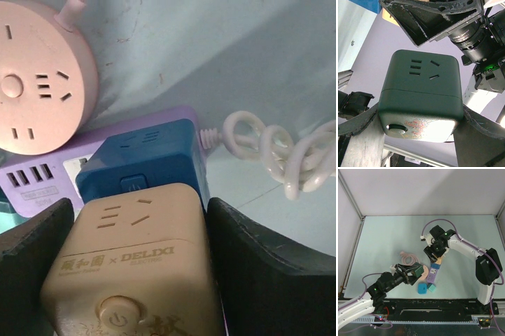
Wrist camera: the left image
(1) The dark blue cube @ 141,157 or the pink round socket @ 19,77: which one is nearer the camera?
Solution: The dark blue cube is nearer.
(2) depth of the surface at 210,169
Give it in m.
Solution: 0.237 m or so.
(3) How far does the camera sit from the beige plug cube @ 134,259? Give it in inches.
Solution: 3.7 in from the camera.
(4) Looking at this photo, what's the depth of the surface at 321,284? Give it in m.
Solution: 0.054 m from the camera.
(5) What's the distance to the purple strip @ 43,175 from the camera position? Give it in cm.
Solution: Estimated at 21.9 cm.
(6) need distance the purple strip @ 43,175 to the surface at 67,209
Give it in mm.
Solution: Best guess: 100 mm.
